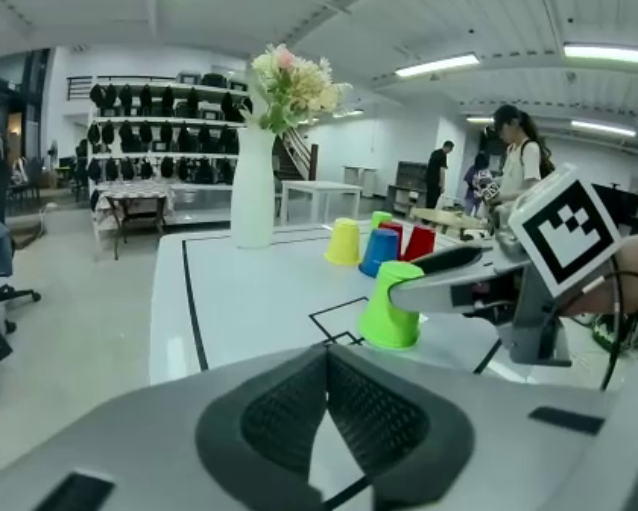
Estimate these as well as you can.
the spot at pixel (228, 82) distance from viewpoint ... 2471 mm.
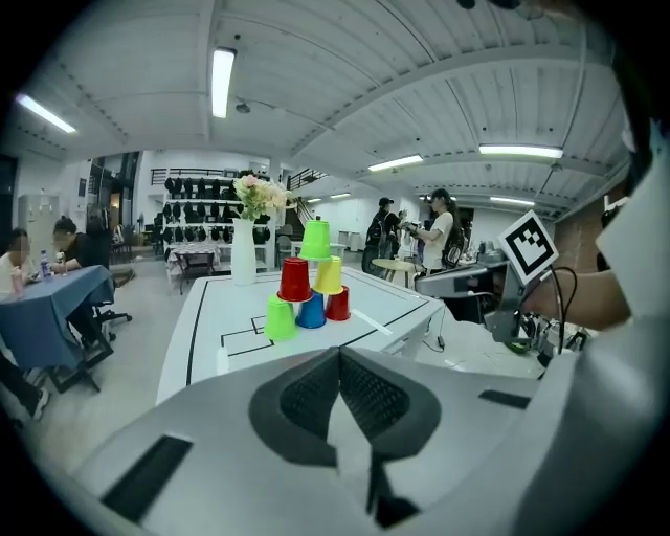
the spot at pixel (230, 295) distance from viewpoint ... 437 mm.
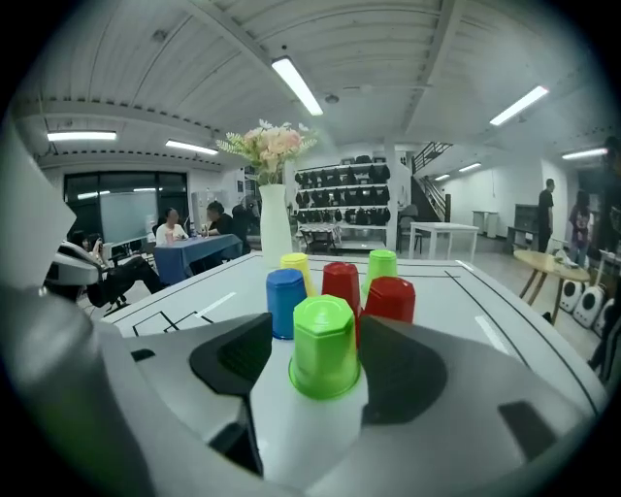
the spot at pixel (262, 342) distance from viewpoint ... 76 mm.
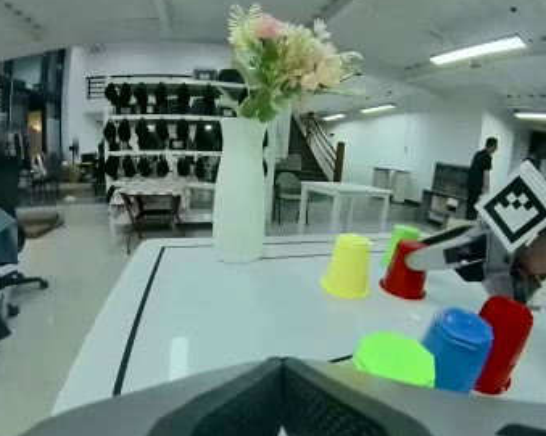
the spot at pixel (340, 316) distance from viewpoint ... 277 mm.
